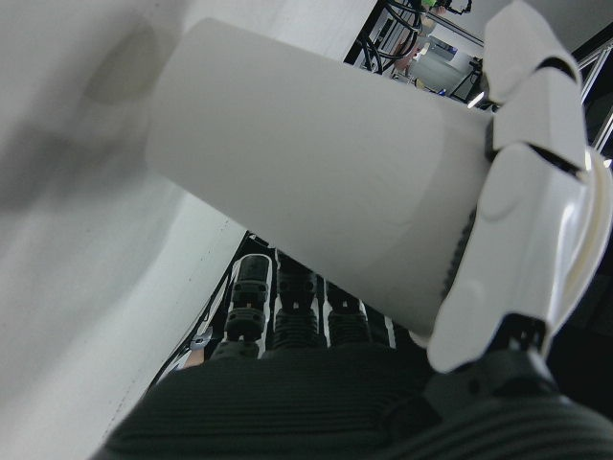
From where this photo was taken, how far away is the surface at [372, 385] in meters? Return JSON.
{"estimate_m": 0.086}
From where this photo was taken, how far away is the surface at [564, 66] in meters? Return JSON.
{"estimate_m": 0.091}
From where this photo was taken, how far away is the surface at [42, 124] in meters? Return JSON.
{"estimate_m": 0.115}
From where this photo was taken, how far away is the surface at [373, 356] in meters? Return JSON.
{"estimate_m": 0.096}
